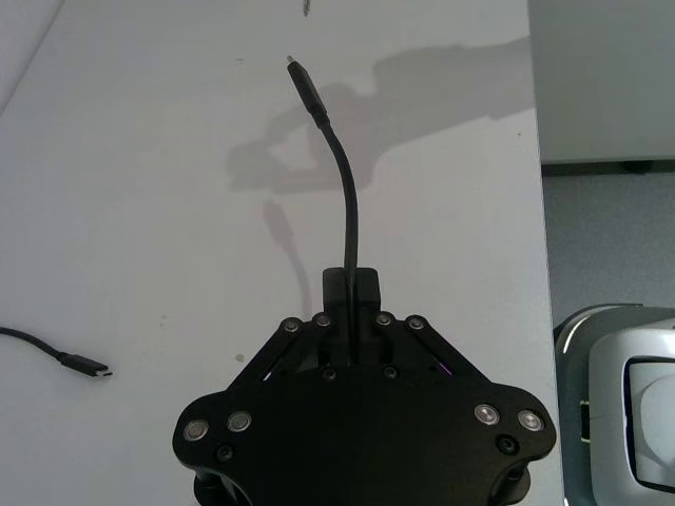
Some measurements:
true distance the point at (x=157, y=311) to the point at (x=422, y=284): 16.4cm
camera range to the point at (x=355, y=330): 15.5cm
3D dist the point at (x=462, y=441) to the point at (x=455, y=375): 4.0cm
the point at (x=157, y=311) z distance from camera: 25.7cm
the point at (x=455, y=375) distance from lens: 13.6cm
the point at (x=169, y=439) / the point at (x=355, y=330) distance: 14.0cm
the point at (x=169, y=439) distance from lens: 22.4cm
